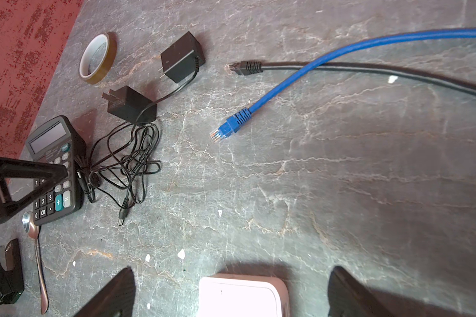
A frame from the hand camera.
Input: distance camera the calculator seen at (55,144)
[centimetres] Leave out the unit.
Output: 37.3
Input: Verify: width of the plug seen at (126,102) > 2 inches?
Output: no
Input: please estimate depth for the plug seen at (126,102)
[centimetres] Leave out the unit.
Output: 27.2
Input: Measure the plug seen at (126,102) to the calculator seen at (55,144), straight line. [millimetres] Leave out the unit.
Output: 198
